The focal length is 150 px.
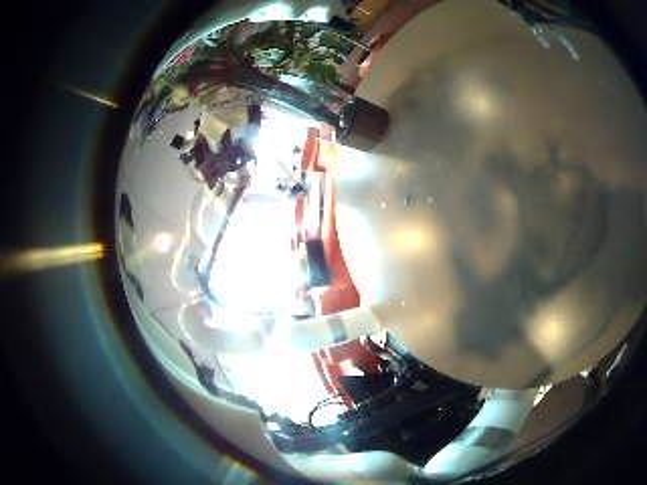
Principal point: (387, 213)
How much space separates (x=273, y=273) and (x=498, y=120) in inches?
210.08

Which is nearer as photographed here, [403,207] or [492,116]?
[492,116]

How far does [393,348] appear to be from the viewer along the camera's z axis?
375 mm

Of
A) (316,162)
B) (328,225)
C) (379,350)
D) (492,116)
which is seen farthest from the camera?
(316,162)

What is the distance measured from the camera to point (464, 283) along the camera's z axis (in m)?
0.172

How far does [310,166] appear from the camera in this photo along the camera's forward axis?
2.995 m

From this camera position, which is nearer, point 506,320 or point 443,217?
point 506,320

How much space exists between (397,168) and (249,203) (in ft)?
17.941

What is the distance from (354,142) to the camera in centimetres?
31.7

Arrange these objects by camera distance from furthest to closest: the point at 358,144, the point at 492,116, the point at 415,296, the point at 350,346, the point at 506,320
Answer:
the point at 350,346 → the point at 358,144 → the point at 415,296 → the point at 492,116 → the point at 506,320

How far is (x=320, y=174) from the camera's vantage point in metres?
2.866

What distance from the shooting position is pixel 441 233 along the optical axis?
20.6 cm

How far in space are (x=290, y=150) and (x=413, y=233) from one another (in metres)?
5.296

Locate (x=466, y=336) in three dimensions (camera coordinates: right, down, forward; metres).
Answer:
(0.105, 0.167, 0.154)

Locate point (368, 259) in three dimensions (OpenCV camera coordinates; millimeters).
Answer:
(-47, 111, 355)

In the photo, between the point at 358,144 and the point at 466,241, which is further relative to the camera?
the point at 358,144

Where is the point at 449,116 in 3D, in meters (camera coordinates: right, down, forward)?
(0.093, -0.148, 0.195)

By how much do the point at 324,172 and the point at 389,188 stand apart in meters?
3.009

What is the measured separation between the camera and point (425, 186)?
232mm

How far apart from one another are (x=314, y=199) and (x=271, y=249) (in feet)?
10.567

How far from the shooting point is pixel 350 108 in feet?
0.904

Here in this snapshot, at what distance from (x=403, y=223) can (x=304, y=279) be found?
1.087m

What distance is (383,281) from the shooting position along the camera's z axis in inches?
12.05
